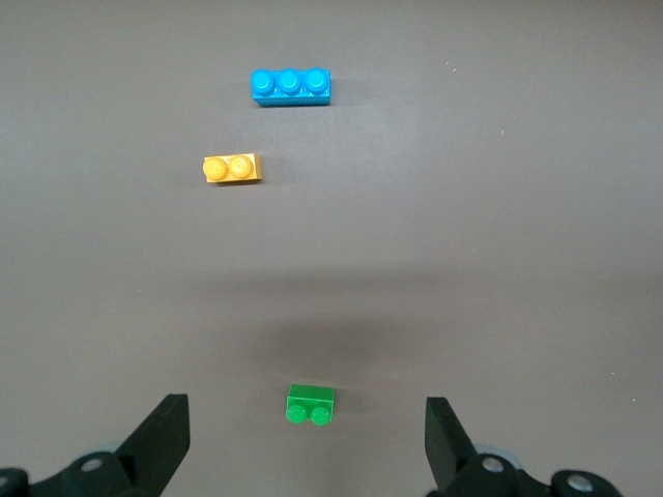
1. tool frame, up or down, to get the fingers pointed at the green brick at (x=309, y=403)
down
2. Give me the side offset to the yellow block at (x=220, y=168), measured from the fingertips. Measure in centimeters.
13.3 cm left
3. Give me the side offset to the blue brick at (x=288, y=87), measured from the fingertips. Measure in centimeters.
4.5 cm left
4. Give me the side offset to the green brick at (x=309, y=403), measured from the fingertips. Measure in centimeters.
2.5 cm left
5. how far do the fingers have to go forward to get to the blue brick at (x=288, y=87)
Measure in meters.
0.329 m
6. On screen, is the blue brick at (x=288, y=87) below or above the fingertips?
above
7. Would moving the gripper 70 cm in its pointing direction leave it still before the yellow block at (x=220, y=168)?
no
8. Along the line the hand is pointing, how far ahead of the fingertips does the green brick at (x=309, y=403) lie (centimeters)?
36.3 cm
